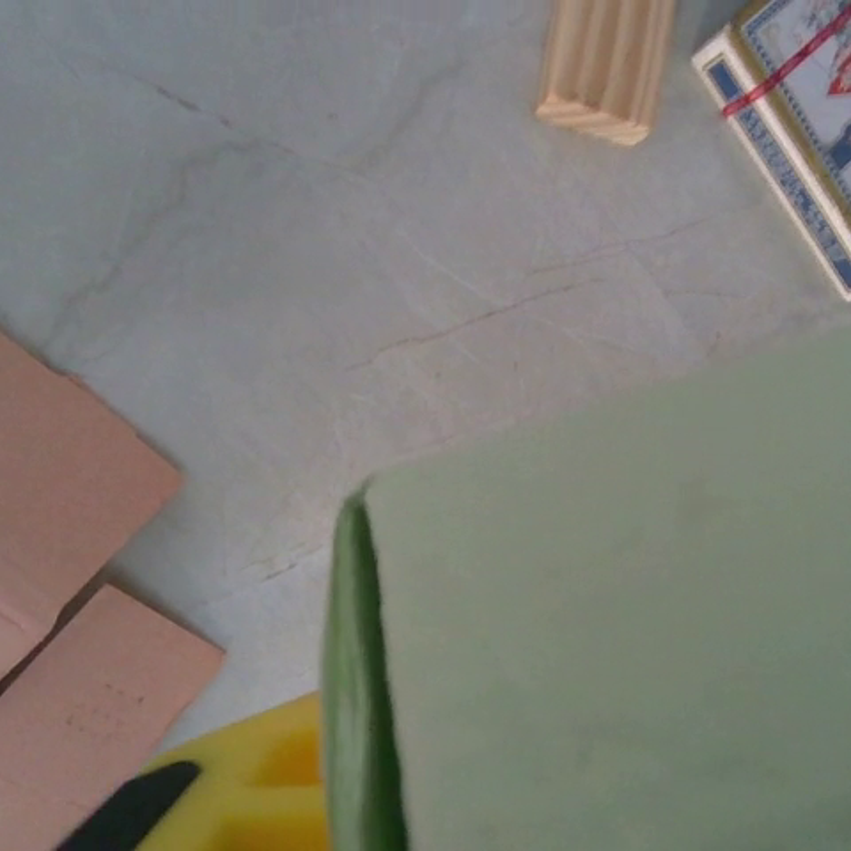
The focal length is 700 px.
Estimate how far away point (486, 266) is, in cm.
18.5
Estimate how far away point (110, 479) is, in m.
0.153
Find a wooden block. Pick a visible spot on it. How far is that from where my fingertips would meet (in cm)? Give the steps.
Where the fingertips would meet: pixel (527, 691), depth ≈ 9.3 cm
Wooden block: pixel (605, 54), depth ≈ 17.4 cm
Forward = object depth - fingertip depth = 17.4 - 9.3 = 8.1 cm
Right of the fingertips ≈ 2.0 cm
Down from the fingertips ≈ -12.9 cm
Total distance = √(forward² + right² + down²) = √(8.1² + 2.0² + (-12.9)²) = 15.4 cm
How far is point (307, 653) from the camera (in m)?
0.180
